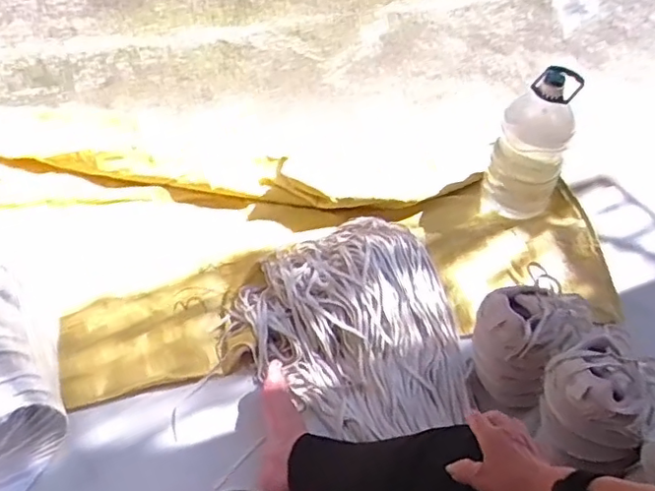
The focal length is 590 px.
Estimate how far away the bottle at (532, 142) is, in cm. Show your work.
Edges: (557, 65), (508, 217)
Real size ≈ 38.1 cm
Apparent size = √((557 − 508)² + (217 − 65)²) = 160 px
Distance from the camera = focal length × real size / apparent size = 590 × 38.1 / 160 = 140.5 cm
